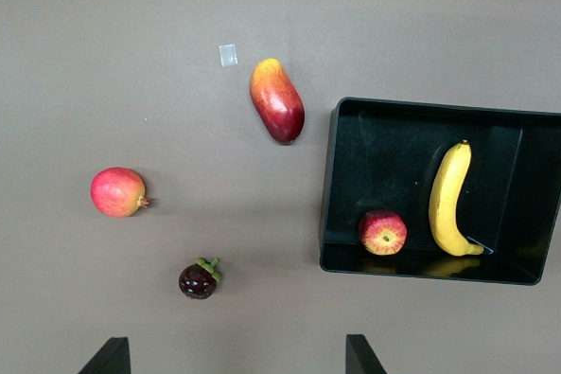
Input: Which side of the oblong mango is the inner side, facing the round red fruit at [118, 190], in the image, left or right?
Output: left
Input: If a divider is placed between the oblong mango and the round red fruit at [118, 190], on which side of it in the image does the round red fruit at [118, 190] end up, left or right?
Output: left
